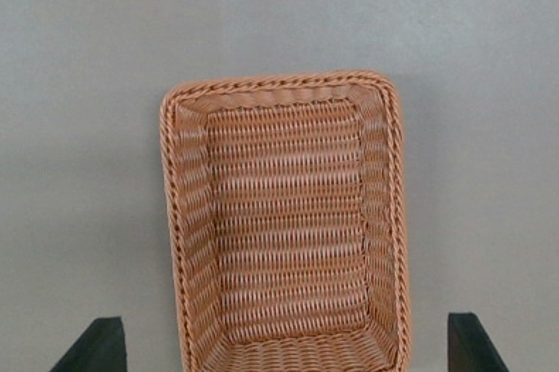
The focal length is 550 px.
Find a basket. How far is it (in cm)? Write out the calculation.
Pixel: (283, 164)
Opposite edges: (173, 243), (403, 226)
Span in pixels = sqrt((403 - 173)^2 + (243 - 226)^2) = 231 px
Actual span ≈ 24.1 cm
Depth = focal length * actual span / span in pixels = 550 * 24.1 / 231 = 57.4 cm
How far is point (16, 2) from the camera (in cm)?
60.1
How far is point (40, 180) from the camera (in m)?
0.620
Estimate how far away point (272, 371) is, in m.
0.609
